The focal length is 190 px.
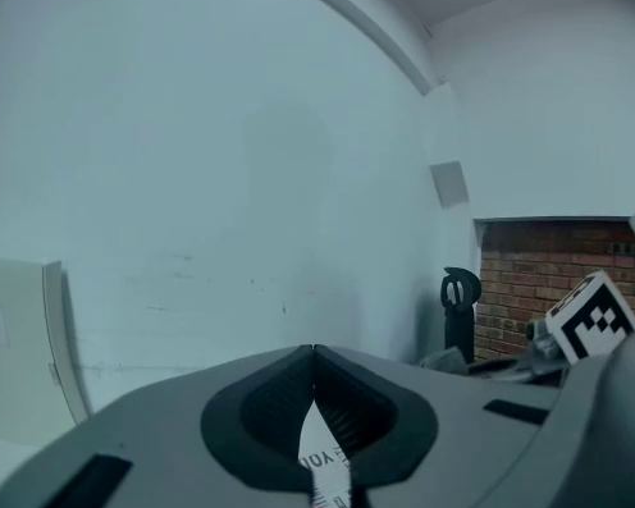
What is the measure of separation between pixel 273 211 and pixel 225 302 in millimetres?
205

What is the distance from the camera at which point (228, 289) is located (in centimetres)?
34.3

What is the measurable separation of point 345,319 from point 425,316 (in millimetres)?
580

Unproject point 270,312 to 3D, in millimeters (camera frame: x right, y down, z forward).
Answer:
(-98, 126, 395)

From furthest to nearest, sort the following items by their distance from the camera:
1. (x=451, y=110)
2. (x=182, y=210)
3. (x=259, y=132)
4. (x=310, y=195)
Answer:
(x=451, y=110)
(x=310, y=195)
(x=259, y=132)
(x=182, y=210)

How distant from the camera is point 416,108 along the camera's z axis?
81.8 centimetres

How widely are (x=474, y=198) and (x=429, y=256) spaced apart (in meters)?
0.399

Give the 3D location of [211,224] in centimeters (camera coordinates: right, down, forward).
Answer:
(-19.1, -5.3, 32.1)

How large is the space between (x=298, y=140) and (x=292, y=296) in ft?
1.207

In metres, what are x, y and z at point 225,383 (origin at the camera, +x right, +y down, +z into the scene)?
(-0.036, 0.053, 0.065)

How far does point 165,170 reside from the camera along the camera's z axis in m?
0.266

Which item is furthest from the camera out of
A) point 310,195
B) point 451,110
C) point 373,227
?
point 451,110

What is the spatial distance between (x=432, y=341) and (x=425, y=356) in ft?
0.303

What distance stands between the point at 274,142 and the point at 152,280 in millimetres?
366

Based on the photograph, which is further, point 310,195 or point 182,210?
point 310,195

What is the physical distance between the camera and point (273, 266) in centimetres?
39.7

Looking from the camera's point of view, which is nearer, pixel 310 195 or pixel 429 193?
pixel 310 195

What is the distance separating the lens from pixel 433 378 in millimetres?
68

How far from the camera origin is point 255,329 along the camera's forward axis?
375 mm

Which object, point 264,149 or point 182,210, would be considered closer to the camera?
point 182,210

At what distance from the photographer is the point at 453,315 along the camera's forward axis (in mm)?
566

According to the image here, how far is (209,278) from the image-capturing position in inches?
12.65

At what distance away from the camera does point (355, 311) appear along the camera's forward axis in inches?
21.69
